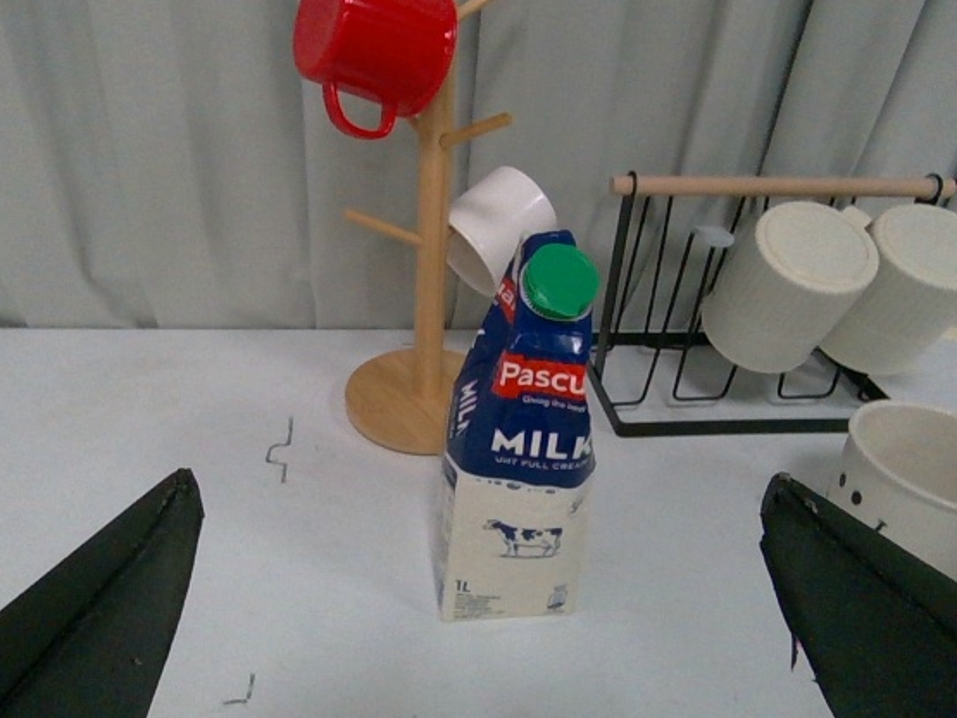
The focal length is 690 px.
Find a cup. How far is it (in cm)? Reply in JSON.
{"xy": [376, 33], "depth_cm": 35.5}
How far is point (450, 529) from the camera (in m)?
0.34
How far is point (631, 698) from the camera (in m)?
0.34
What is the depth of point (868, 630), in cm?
8.0
